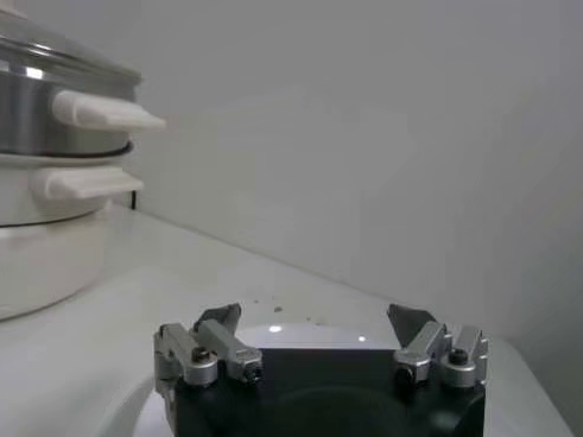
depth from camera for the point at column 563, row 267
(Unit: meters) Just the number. 0.523
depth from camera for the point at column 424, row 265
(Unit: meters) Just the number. 0.570
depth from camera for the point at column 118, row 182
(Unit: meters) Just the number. 0.338
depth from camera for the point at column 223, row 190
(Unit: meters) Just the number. 0.631
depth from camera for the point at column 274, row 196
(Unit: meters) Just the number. 0.610
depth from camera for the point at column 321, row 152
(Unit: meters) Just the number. 0.579
